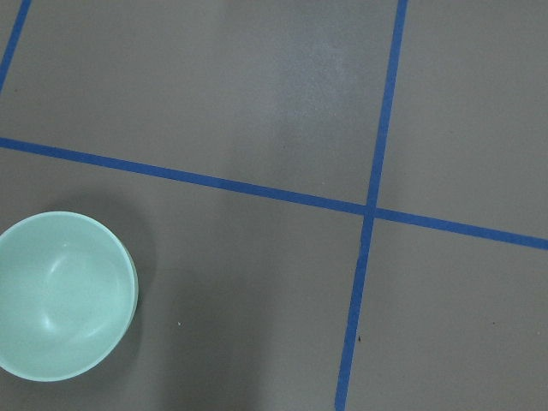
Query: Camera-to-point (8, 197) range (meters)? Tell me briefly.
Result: Its depth is about 0.390 m.
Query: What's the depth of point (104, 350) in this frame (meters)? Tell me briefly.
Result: 0.320 m or so.
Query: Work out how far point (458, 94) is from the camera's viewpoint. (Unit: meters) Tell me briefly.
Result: Around 0.404 m.
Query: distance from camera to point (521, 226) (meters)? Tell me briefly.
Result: That's 0.382 m.
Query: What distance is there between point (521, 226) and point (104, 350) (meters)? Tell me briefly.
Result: That's roughly 0.395 m.
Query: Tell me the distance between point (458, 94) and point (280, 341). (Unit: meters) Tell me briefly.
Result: Looks like 0.304 m.
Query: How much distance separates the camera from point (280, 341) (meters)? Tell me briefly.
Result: Approximately 0.366 m.
